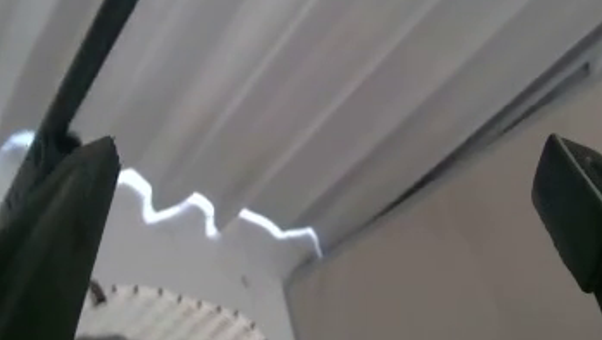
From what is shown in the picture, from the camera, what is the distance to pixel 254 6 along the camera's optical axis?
3.452 ft

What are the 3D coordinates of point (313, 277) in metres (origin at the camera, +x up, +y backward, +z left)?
(-0.296, -1.537, -0.033)

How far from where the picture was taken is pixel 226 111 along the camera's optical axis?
124.1 centimetres

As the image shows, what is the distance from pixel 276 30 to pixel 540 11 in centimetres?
56.3

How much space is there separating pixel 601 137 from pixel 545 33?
26.8 cm

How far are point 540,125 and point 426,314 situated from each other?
0.481 metres

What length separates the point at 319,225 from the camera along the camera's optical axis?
1668 millimetres

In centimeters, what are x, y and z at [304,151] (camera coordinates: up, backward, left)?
(4.8, -138.9, -0.9)

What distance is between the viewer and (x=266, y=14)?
3.513ft

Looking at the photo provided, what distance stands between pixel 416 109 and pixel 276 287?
618 millimetres

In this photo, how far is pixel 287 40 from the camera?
3.667ft

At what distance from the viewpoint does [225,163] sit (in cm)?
137.5

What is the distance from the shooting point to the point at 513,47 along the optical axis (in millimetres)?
1233

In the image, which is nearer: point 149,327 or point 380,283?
point 149,327

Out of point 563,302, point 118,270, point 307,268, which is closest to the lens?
point 563,302

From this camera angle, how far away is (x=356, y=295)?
140.0 centimetres

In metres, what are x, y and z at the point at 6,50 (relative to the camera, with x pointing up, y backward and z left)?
(0.226, -1.026, 0.559)

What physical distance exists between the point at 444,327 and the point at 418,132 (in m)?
0.481

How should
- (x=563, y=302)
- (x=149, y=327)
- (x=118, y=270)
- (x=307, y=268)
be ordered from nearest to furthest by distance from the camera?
(x=149, y=327), (x=563, y=302), (x=118, y=270), (x=307, y=268)

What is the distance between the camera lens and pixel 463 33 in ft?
3.862

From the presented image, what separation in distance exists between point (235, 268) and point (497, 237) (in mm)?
673

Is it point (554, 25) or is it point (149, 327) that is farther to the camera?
point (554, 25)
